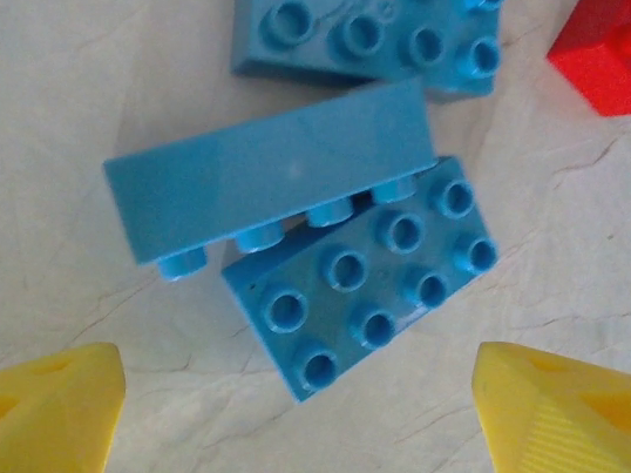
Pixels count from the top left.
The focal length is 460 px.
<question>To nest the red lego at x=615, y=47 onto the studded blue lego at x=196, y=191, which horizontal direction must the red lego at x=615, y=47 move as the camera sees it: left or right?
A) left B) right</question>
<answer>A)</answer>
<question>Held up as a printed transparency and seen from its reverse side, which side of the red lego at x=615, y=47 would the studs-up blue brick at x=328, y=296 be on, right or left?
A) left B) right</question>
<answer>B)</answer>
<question>Does nudging the studded blue lego at x=196, y=191 on its left side, as the camera sees it, move it farther or closer, relative to the studs-up blue brick at x=328, y=296?
A) closer B) farther</question>
<answer>A)</answer>
<question>Suppose a lens blur is added that grows stronger with distance from the camera. Which of the studded blue lego at x=196, y=191 or the red lego at x=615, y=47 would be less blurred?
A) the red lego B) the studded blue lego</question>
<answer>B)</answer>
<question>If the red lego at x=615, y=47 were perfectly sharp in this shot, would any blur on the studded blue lego at x=196, y=191 come from it being behind the focus or in front of the focus?
A) in front of the focus B) behind the focus</question>
<answer>A)</answer>
